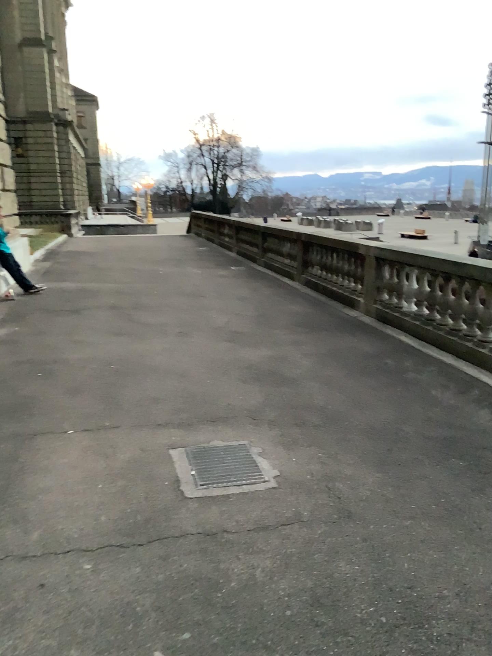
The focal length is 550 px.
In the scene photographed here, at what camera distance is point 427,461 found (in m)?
3.64

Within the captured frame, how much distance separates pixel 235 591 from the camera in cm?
239

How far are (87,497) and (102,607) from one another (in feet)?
2.89

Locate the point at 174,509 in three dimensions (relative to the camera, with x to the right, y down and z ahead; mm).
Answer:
(-389, 1040, 2998)

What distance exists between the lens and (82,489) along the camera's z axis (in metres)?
3.17

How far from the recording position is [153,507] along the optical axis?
3.01 metres

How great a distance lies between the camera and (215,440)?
3.85 m

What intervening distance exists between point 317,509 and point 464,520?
0.80m

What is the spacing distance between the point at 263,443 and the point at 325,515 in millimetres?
928

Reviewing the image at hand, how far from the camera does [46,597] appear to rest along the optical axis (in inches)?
91.9

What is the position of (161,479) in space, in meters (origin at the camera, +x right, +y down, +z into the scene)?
(-0.51, 0.96, 3.31)

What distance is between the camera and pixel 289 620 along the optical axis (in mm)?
2258

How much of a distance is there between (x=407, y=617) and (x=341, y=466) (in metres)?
1.29

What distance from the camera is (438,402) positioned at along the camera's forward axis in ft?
15.3

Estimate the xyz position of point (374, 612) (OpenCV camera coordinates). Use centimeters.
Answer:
(55, 124, 231)

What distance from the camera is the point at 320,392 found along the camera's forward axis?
15.8 ft
